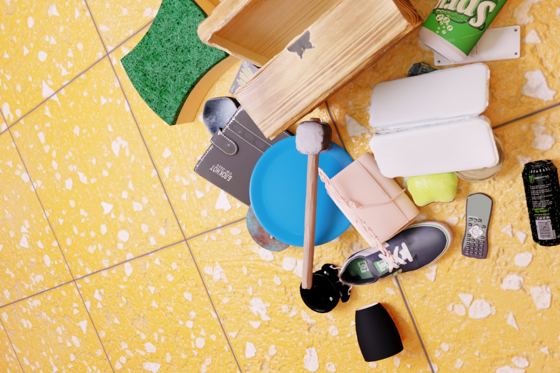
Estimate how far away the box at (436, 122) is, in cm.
80.0
